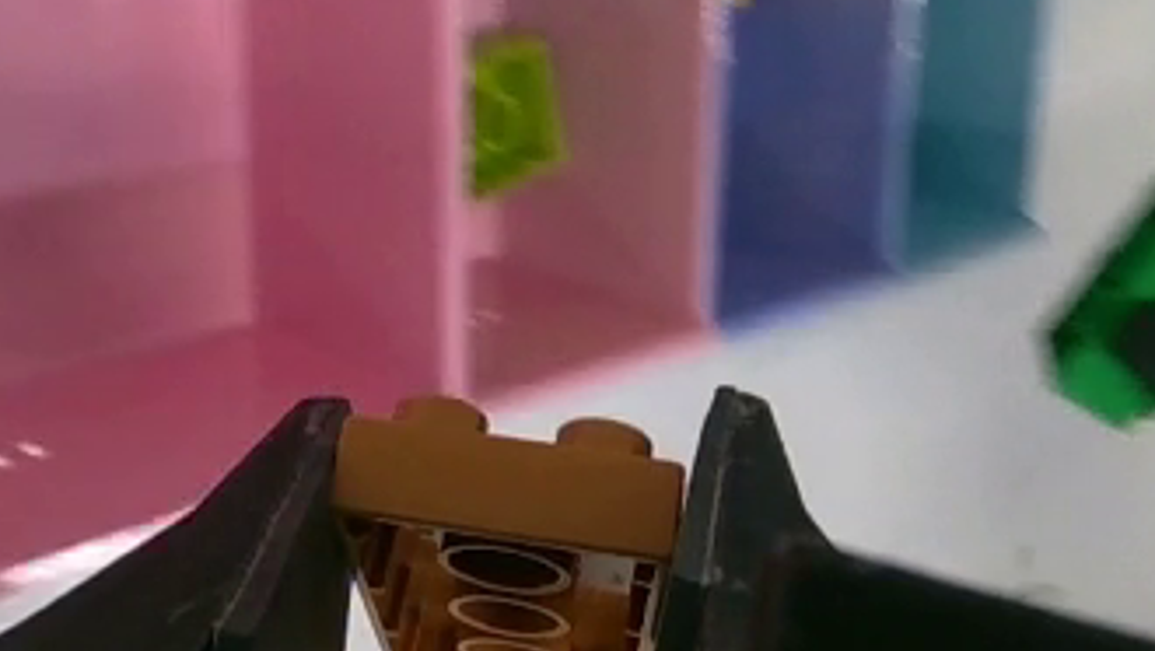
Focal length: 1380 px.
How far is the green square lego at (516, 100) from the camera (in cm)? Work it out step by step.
Physical size ~ 3.5 cm
Edge pixels: (516, 36), (516, 183)
Apparent size = 183 - 36 = 147 px
Depth = focal length * physical size / apparent size = 1380 * 3.5 / 147 = 32.9 cm
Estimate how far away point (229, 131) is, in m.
0.299
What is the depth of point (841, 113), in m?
0.362
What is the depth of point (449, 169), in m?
0.255
